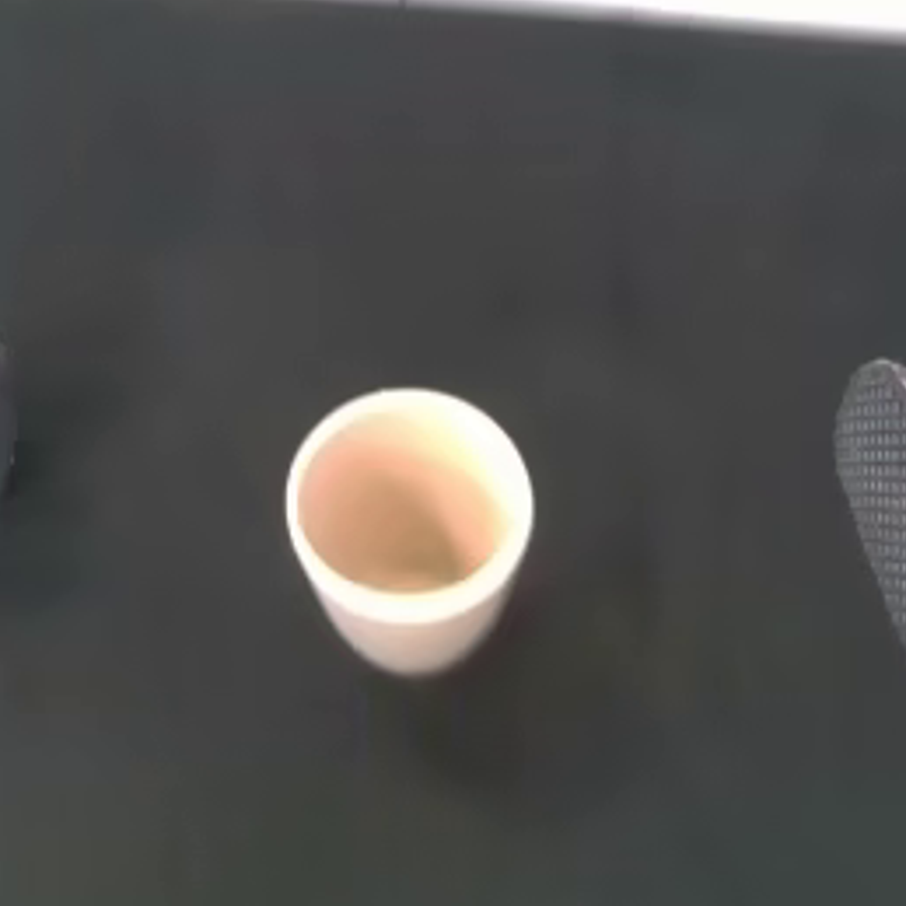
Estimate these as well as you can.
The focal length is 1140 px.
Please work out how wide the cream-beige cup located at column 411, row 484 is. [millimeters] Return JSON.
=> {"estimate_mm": 84}
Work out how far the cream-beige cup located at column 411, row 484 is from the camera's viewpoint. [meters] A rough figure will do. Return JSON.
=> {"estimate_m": 0.41}
